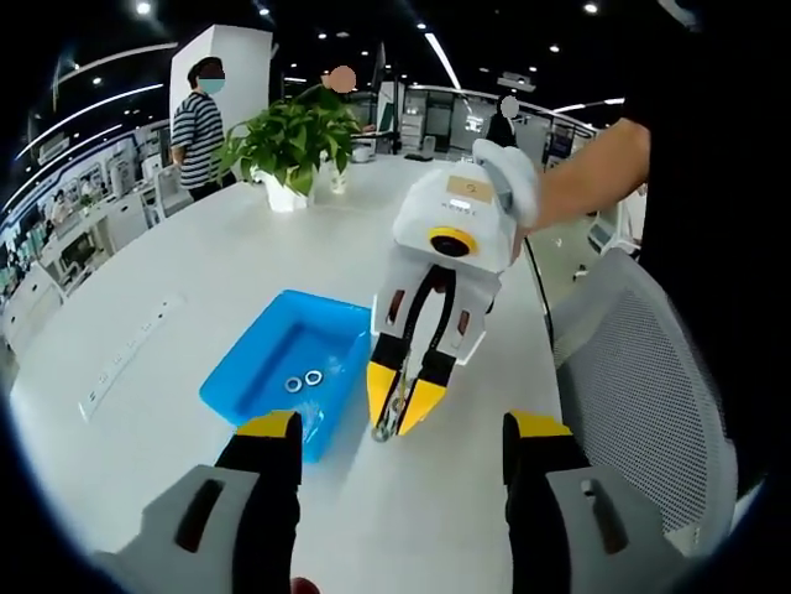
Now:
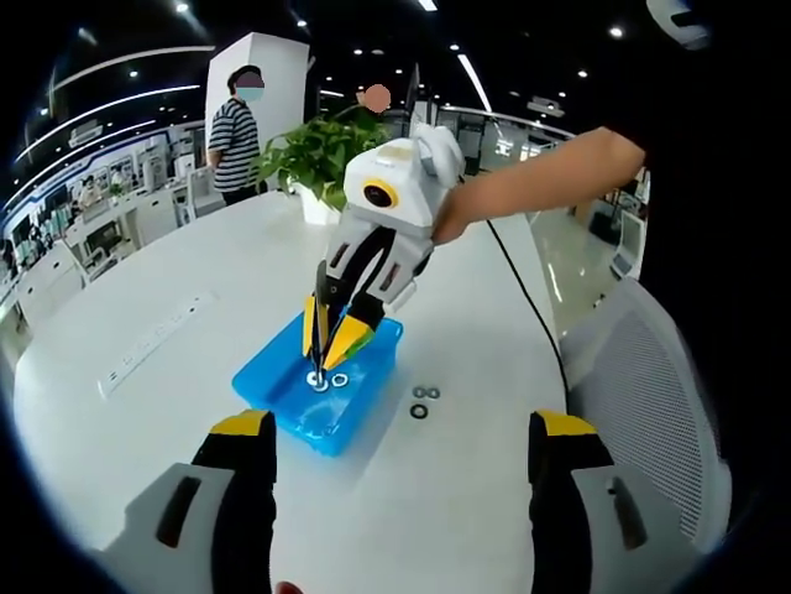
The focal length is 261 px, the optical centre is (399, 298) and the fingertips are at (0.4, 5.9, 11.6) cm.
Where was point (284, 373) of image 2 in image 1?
[255, 377]
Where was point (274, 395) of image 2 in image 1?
[246, 401]
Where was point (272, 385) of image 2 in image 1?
[242, 391]
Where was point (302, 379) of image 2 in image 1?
[274, 381]
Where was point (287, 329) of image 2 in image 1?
[252, 328]
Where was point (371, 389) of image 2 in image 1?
[346, 383]
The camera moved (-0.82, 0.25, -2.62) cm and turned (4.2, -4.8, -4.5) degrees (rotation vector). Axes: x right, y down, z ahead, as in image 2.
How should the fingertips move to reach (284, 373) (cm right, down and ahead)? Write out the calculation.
Match in image 1: (255, 377)
Lens distortion: too large to triangulate
Depth by eye ≈ 27.6 cm
Right of the camera ≈ -13.4 cm
Down from the camera ≈ 8.8 cm
Offset = (right, down, depth) − fingertips = (-13.4, 8.8, 27.6) − (0.4, 5.9, 11.6) = (-13.8, 2.9, 16.0) cm
Would the fingertips close on that exact spot? no
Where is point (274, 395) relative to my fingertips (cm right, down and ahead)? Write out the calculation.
Match in image 1: (246, 401)
Lens distortion: too large to triangulate
Depth by eye ≈ 25.3 cm
Right of the camera ≈ -13.9 cm
Down from the camera ≈ 10.8 cm
Offset = (right, down, depth) − fingertips = (-13.9, 10.8, 25.3) − (0.4, 5.9, 11.6) = (-14.3, 4.9, 13.7) cm
Would the fingertips close on that exact spot? no
